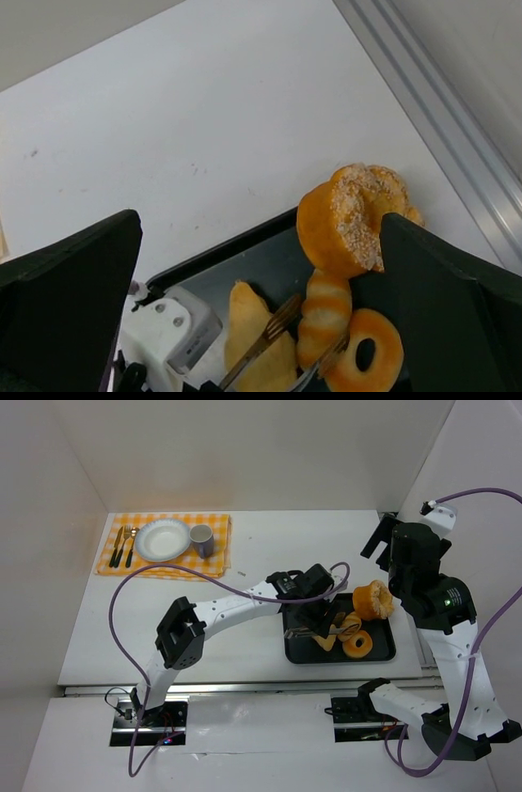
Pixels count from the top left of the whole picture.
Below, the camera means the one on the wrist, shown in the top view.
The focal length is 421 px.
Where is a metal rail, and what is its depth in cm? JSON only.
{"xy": [435, 118], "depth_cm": 56.0}
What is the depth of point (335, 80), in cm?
59.9
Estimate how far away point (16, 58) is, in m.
0.654
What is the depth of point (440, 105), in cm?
56.6
